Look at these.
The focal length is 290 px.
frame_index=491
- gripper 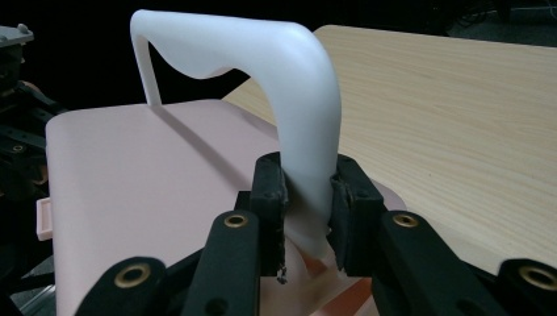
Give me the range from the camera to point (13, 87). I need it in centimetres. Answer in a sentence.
The z-distance from the camera to point (13, 87) is 23.1 cm.

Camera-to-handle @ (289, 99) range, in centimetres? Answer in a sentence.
As far as I can tell, the handle @ (289, 99) is 7.6 cm from the camera.

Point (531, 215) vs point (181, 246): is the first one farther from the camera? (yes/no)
Yes.

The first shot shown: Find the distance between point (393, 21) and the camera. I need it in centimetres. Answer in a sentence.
The estimated depth of point (393, 21) from the camera is 147.7 cm.

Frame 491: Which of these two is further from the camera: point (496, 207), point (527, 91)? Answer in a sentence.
Of point (496, 207) and point (527, 91), the one sitting further away is point (527, 91).

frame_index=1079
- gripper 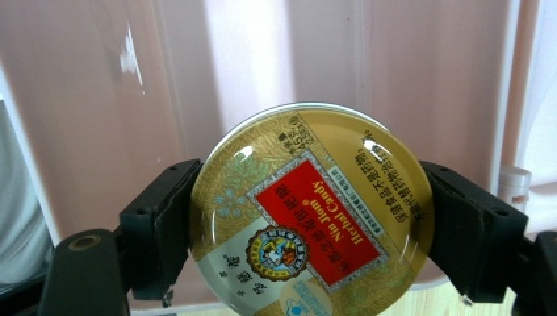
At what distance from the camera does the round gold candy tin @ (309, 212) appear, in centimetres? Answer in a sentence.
Along the camera's viewing axis, the round gold candy tin @ (309, 212) is 6.7 cm out.

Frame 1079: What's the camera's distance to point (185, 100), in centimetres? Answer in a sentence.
In camera coordinates, point (185, 100) has a depth of 21.1 cm.

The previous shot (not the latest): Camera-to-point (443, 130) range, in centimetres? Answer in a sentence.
The distance from the camera to point (443, 130) comes out to 36.1 cm.

